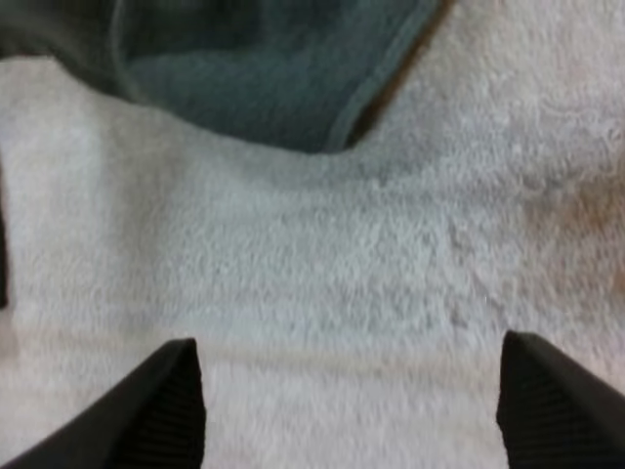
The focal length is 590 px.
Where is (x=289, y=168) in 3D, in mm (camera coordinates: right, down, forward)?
(-13, -34, 266)

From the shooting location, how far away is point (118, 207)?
13.23 inches

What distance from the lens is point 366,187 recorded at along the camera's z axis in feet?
0.805

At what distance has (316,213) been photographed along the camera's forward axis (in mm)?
256

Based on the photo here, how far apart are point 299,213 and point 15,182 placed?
0.235 m

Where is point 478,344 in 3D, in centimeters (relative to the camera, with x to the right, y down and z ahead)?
(5.8, 3.7, 22.0)

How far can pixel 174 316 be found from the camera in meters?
0.308

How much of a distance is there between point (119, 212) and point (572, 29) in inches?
9.61

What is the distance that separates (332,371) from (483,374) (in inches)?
2.53

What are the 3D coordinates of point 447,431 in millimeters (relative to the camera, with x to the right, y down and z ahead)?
(48, 71, 224)

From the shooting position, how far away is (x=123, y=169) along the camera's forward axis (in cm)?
33.5

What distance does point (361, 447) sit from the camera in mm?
244

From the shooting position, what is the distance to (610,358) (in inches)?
8.08

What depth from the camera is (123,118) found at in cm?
33.7

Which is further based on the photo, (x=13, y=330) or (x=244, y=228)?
(x=13, y=330)

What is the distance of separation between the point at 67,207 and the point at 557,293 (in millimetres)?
283

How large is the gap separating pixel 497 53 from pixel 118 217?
0.219m

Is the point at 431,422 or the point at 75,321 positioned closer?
the point at 431,422

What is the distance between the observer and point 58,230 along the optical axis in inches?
14.50

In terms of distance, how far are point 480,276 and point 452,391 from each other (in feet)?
0.146

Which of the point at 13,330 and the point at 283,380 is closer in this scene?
the point at 283,380
